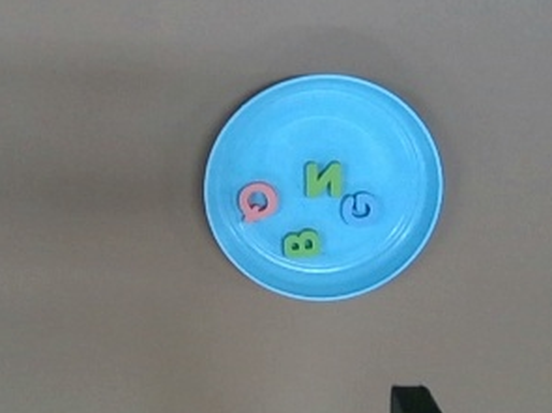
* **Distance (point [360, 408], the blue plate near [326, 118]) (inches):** 11
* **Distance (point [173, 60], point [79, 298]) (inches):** 9
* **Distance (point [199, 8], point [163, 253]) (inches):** 9
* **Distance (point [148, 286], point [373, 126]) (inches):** 10
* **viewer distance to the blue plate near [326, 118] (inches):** 24
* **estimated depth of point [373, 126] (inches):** 24
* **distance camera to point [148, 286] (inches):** 26
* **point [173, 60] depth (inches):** 23
